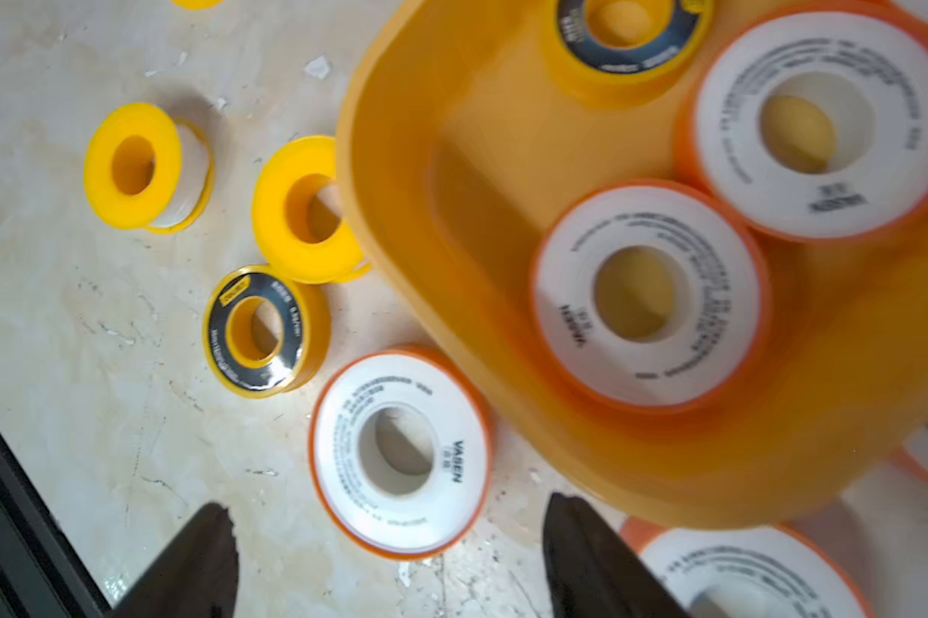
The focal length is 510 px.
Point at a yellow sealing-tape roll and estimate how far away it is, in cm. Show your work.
Position in the image: (149, 174)
Edge pixels: (86, 160), (213, 175)
Size in the image = sqrt((213 - 86)^2 + (175 - 160)^2) = 128 px
Real size: about 6.2 cm
Depth = focal length * real size / size in the image = 510 * 6.2 / 128 = 24.7 cm
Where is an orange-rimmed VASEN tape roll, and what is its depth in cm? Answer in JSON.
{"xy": [821, 133], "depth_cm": 16.8}
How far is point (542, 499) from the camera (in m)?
0.198
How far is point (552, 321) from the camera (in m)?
0.176
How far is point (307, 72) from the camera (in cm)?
24.6
